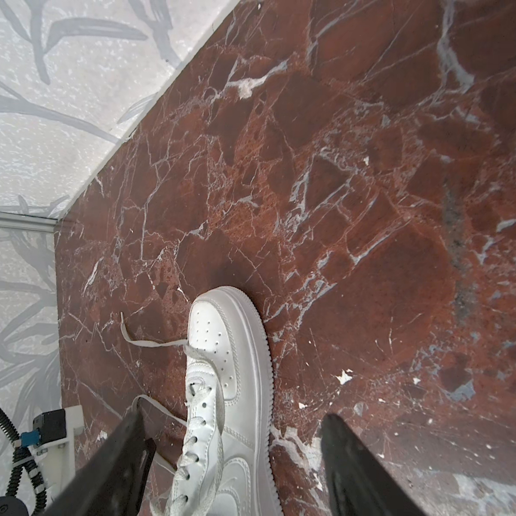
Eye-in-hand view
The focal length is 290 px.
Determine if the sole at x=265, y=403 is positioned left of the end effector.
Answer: No.
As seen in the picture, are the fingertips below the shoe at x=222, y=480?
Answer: No.
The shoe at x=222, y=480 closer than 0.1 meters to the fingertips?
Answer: No.
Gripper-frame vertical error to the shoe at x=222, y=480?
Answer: Down: 0.164 meters.
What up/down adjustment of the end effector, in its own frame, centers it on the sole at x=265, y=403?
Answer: Down: 0.148 meters.
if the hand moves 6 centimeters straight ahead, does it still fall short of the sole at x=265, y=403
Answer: Yes.
